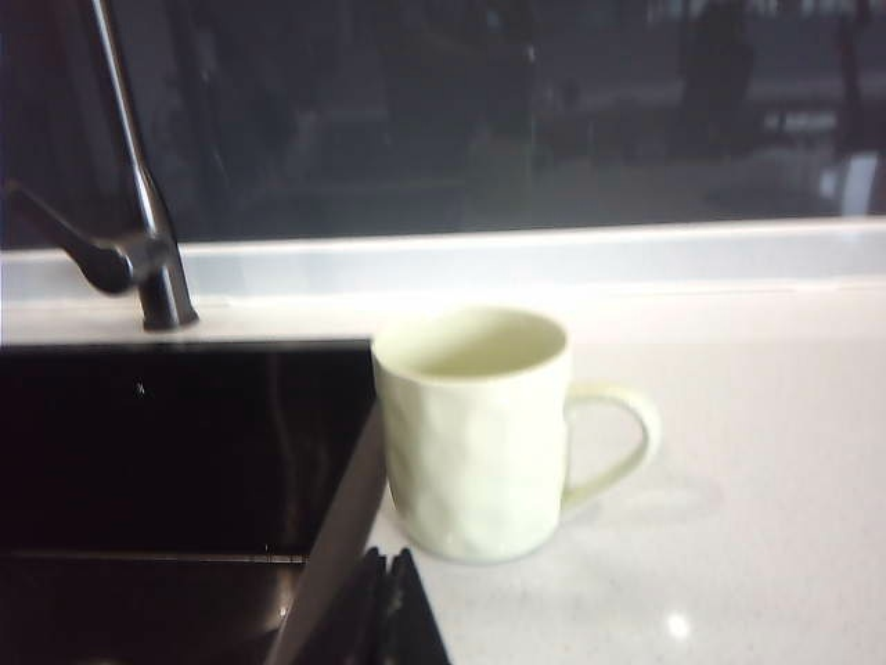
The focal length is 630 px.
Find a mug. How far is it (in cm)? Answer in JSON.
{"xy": [478, 395], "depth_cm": 24.2}
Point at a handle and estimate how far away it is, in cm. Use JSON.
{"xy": [583, 394], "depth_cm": 26.1}
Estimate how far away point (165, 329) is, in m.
0.582
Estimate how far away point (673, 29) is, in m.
0.537
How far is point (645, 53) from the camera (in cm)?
54.6
